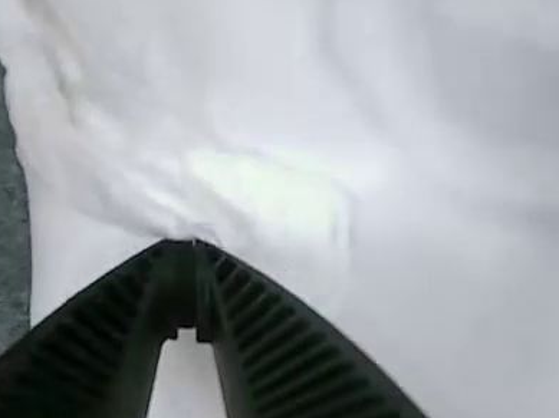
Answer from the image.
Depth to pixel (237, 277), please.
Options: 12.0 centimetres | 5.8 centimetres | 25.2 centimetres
12.0 centimetres
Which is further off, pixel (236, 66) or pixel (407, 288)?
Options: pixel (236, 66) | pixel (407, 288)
pixel (407, 288)
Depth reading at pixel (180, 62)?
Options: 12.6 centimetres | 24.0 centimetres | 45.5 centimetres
12.6 centimetres
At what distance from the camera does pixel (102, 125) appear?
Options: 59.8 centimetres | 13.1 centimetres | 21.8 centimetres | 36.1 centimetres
13.1 centimetres
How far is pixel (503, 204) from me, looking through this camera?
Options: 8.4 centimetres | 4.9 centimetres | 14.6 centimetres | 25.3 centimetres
14.6 centimetres
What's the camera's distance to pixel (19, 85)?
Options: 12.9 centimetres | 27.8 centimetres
12.9 centimetres
